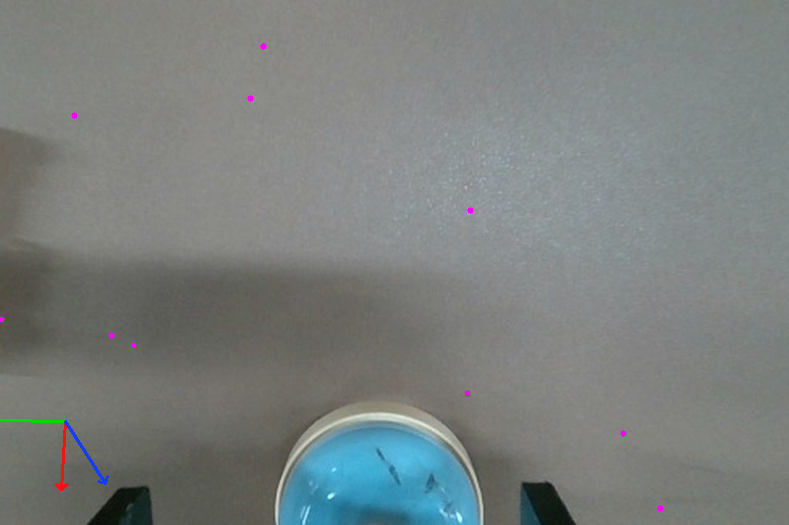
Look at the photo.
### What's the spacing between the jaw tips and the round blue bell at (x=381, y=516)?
1.3 cm.

